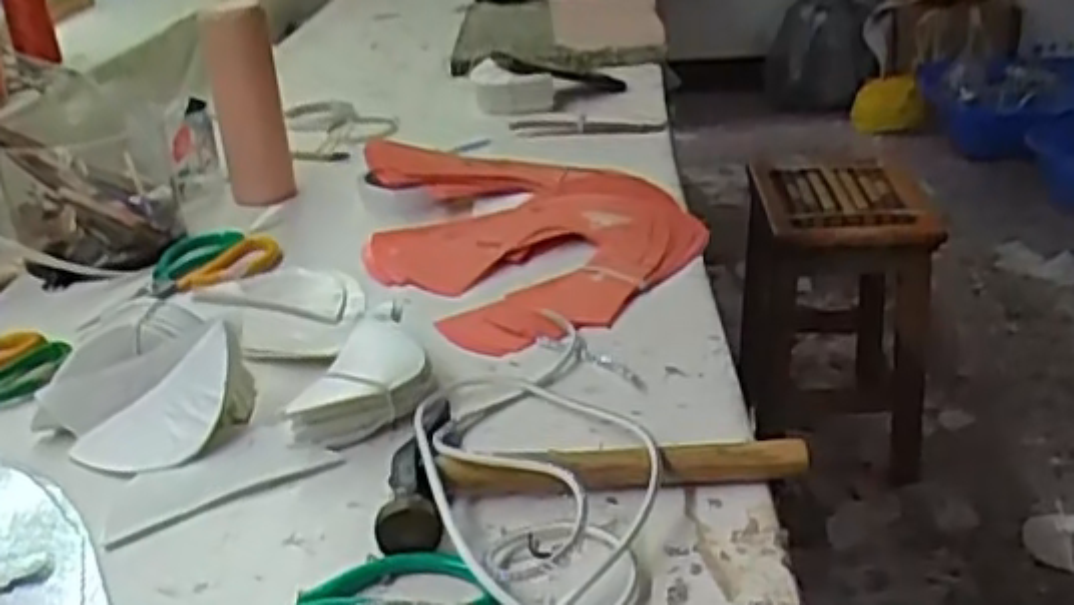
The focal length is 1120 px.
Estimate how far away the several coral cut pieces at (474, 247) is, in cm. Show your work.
Edge pixels: (377, 182), (706, 228)
Physical span parallel to the image plane ≈ 29.4 cm
Span in pixels = √((706 - 377)² + (228 - 182)²) = 332 px
Depth = focal length · physical span / span in pixels = 1120 · 29.4 / 332 = 99.2 cm
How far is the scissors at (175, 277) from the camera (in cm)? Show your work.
Edge pixels: (83, 339), (247, 234)
Physical span parallel to the image plane ≈ 15.9 cm
Span in pixels = √((247 - 83)² + (339 - 234)²) = 195 px
Depth = focal length · physical span / span in pixels = 1120 · 15.9 / 195 = 91.3 cm
